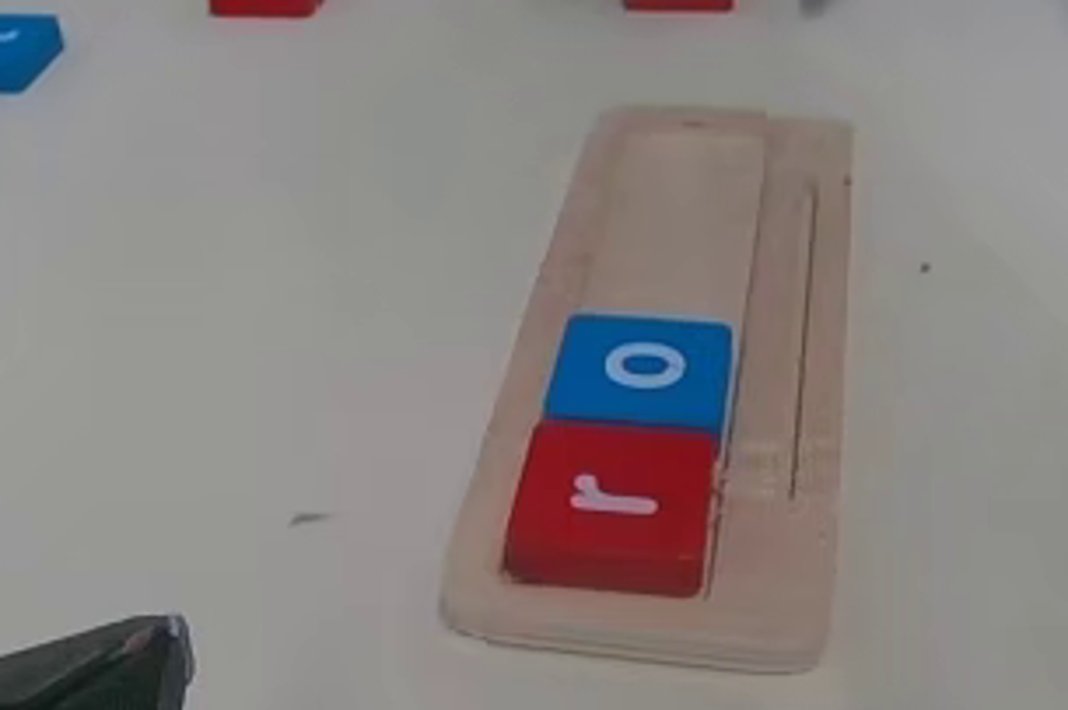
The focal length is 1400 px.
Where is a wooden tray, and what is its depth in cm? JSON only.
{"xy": [702, 211], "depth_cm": 33.5}
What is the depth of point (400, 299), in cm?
32.2
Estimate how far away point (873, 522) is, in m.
0.259
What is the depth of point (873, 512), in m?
0.260
